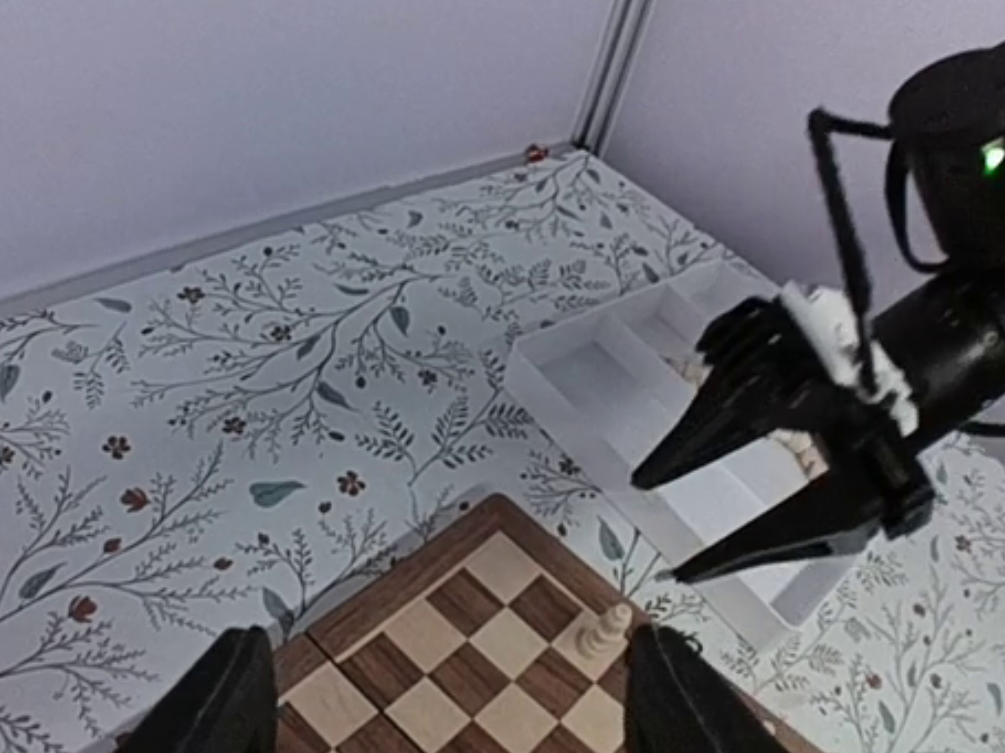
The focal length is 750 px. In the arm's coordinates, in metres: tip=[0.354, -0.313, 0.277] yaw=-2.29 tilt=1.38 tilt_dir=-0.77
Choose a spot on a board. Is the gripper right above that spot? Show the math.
Board: pixel (442, 701)
Going straight down, the gripper lands: below the picture
Offset right in the picture ≈ 0.052 m
Offset up in the picture ≈ 0.091 m
Picture right, in the arm's axes = (cos(yaw), sin(yaw)) = (cos(-2.29), sin(-2.29)) = (-0.659, -0.752)
Picture up, in the arm's axes = (-sin(yaw), cos(yaw)) = (0.752, -0.659)
Move = offset right × picture right + offset up × picture up = 0.052 × (-0.659, -0.752) + 0.091 × (0.752, -0.659) = (0.034, -0.099) m
Goal = tip + move = (0.354, -0.313) + (0.034, -0.099) = (0.388, -0.412) m
Distance to move = √(0.034² + (-0.099)²) = 0.105 m
Lined up (within 0.02 m)? 0.105 ≥ 0.02, so no
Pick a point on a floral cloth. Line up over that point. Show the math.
Floral cloth: pixel (16, 520)
Going straight down, the gripper lands: below the picture
Offset right in the picture ≈ -0.184 m
Offset up in the picture ≈ 0.162 m
Picture right, in the arm's axes = (cos(yaw), sin(yaw)) = (cos(-2.29), sin(-2.29)) = (-0.659, -0.752)
Picture up, in the arm's axes = (-sin(yaw), cos(yaw)) = (0.752, -0.659)
Move = offset right × picture right + offset up × picture up = -0.184 × (-0.659, -0.752) + 0.162 × (0.752, -0.659) = (0.243, 0.032) m
Goal = tip + move = (0.354, -0.313) + (0.243, 0.032) = (0.597, -0.281) m
Distance to move = √(0.243² + 0.032²) = 0.245 m
Lined up before the move (within 0.02 m)? 0.245 ≥ 0.02, so no
